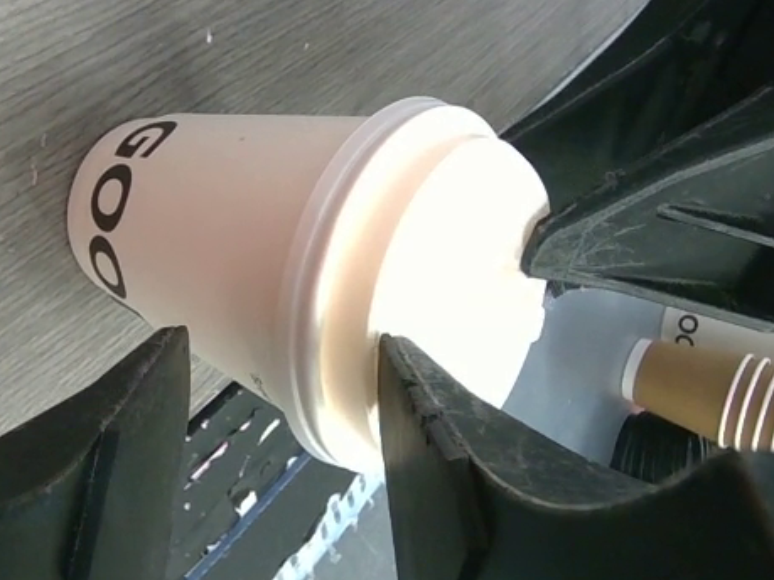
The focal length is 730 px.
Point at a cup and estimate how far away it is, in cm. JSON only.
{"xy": [299, 235], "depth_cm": 14.6}
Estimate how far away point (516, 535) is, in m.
0.058
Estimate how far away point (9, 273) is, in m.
0.214
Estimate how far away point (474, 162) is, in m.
0.158
